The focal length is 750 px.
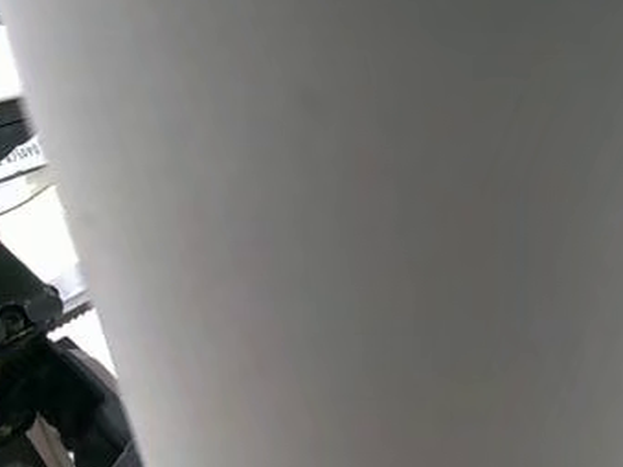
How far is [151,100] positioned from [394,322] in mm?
20

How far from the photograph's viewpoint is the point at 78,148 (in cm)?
5.1

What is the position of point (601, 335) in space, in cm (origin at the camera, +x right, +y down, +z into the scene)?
(1.9, 0.7, 4.7)

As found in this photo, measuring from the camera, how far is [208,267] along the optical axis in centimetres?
4.9

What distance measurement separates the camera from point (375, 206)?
0.147 feet

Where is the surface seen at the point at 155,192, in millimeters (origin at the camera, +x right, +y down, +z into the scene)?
(-10, -3, 49)

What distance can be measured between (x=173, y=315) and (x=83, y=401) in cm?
12.2

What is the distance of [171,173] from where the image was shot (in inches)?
1.88

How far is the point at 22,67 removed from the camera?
0.052 meters

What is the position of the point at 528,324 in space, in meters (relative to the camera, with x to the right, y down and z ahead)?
(0.014, 0.006, 0.047)

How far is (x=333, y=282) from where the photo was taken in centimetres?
4.7

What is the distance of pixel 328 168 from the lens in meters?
0.045

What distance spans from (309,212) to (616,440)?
0.027 m

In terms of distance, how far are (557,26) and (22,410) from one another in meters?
0.156

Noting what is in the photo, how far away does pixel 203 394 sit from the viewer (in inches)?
2.12

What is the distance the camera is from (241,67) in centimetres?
4.4
